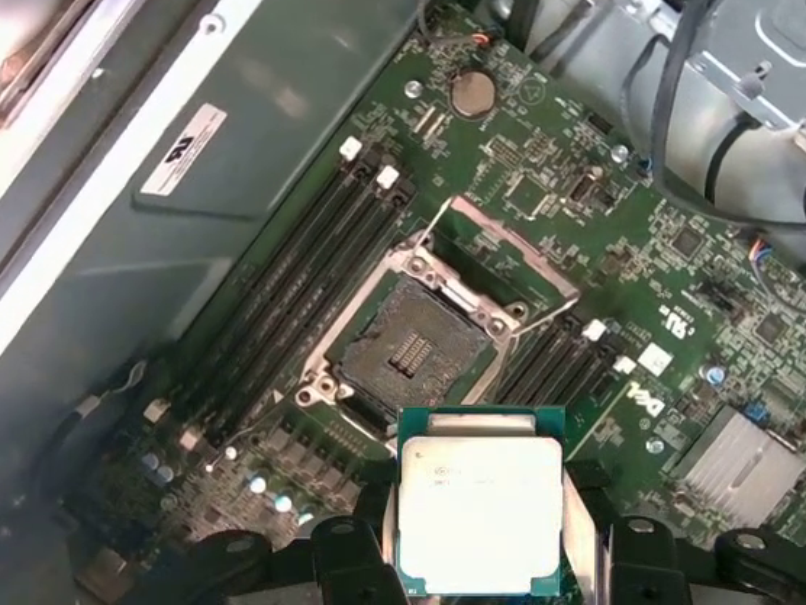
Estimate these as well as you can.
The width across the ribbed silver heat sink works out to 48 mm.
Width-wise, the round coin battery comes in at 20 mm.
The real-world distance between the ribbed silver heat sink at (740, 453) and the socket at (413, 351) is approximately 162 mm.
